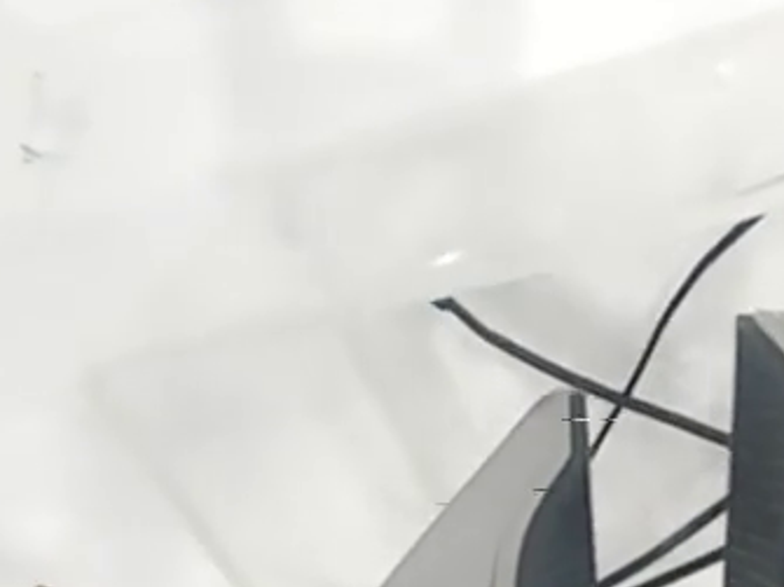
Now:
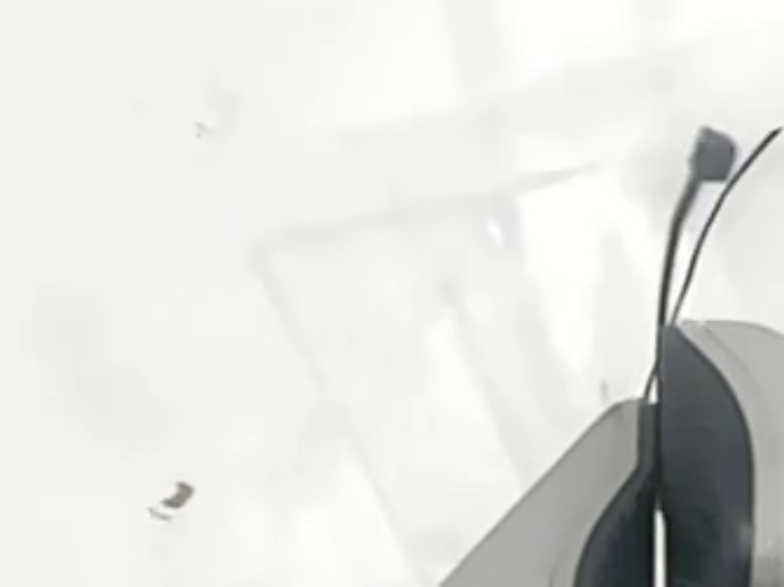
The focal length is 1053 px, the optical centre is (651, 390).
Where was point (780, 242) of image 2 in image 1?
out of view
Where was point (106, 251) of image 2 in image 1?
out of view
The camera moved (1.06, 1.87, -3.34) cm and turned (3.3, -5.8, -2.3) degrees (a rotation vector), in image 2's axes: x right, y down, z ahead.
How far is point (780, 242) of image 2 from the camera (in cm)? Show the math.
In image 1: out of view, so can't triangulate
Depth by eye ~ 16.5 cm
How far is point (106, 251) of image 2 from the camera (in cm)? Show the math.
In image 1: out of view, so can't triangulate
Depth by eye ~ 17.5 cm
